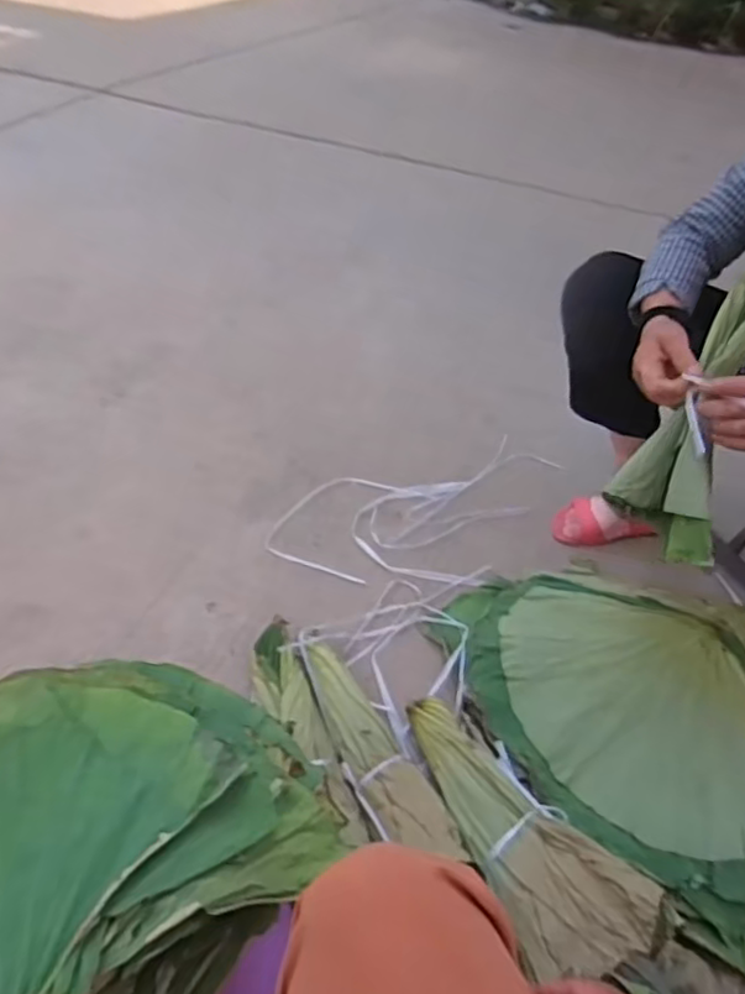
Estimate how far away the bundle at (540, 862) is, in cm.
94.3
